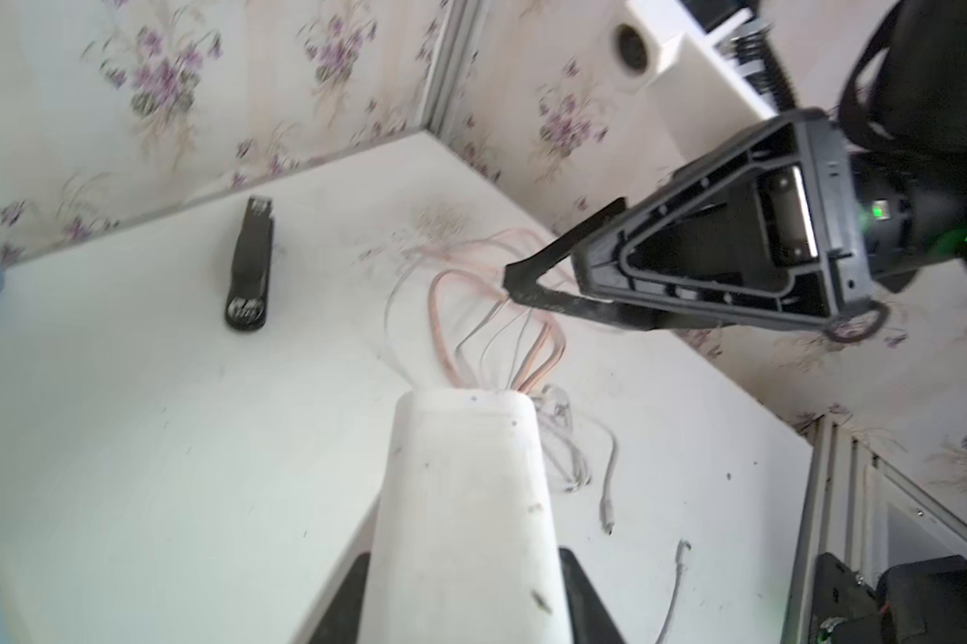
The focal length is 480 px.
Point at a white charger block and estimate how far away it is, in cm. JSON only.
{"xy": [462, 642], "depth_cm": 6.6}
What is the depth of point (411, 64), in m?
0.74
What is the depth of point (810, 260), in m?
0.15
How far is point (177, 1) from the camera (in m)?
0.44
